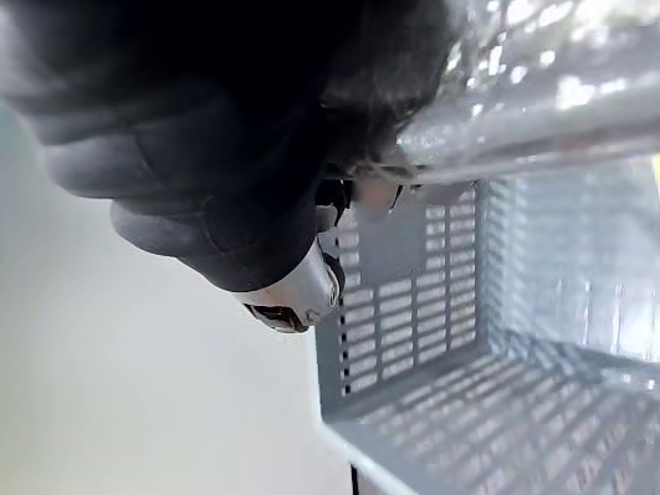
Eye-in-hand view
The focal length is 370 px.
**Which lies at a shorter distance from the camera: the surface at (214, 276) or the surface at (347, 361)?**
the surface at (214, 276)

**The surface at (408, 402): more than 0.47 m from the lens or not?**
no

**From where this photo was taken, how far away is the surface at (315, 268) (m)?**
approx. 0.103 m

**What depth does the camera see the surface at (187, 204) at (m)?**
approx. 0.061 m

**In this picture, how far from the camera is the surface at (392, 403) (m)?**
approx. 0.294 m

